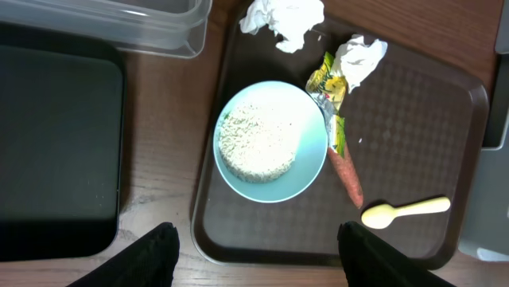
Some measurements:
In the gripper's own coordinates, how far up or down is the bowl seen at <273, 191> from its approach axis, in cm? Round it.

Down by 9 cm.

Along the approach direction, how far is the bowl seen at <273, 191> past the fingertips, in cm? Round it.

Around 15 cm.

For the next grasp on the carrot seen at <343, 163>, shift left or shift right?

Right.

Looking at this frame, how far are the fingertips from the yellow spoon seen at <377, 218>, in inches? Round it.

Around 12 in.

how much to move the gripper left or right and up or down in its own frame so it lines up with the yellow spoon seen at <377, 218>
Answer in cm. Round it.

Right by 17 cm; down by 17 cm.

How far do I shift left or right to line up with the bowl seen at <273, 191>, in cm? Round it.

Right by 2 cm.

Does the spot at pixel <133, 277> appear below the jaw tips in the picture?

Yes.

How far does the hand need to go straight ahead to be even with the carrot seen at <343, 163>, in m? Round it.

Around 0.20 m.

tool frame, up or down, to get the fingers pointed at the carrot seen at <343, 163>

Down.

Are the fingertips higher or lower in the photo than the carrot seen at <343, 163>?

Lower.

